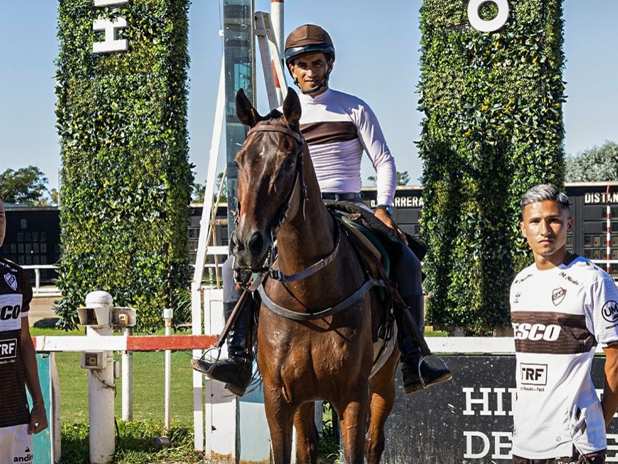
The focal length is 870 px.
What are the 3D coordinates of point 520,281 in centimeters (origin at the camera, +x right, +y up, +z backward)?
(92, -21, -380)

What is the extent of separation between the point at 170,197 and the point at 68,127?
1546 mm

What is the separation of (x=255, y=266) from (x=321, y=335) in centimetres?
86

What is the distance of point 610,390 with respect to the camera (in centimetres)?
349

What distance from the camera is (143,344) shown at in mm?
6685

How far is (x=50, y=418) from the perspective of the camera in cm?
688

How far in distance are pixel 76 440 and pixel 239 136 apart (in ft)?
9.88

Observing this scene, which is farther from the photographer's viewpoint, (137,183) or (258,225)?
(137,183)

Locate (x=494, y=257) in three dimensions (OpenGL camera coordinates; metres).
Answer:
(2.27, -0.32, -10.68)

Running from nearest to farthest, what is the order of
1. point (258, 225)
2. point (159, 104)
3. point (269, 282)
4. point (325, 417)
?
point (258, 225) → point (269, 282) → point (325, 417) → point (159, 104)

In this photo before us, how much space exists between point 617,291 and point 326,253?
1377 mm

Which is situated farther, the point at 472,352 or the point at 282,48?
the point at 282,48

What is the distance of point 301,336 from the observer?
424 cm

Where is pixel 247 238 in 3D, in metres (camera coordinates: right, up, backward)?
(-0.25, -0.03, -3.53)

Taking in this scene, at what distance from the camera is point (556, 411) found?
11.6 feet

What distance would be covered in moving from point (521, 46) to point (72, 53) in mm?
5428

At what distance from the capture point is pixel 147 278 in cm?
1065

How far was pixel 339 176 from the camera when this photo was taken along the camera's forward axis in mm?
5170

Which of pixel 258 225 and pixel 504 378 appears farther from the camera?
pixel 504 378

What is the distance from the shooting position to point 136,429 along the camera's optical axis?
7.87 meters

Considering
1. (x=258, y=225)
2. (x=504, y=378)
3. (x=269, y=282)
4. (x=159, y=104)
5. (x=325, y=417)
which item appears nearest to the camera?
(x=258, y=225)

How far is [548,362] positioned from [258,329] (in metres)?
1.55

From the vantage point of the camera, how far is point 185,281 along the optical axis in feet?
35.9
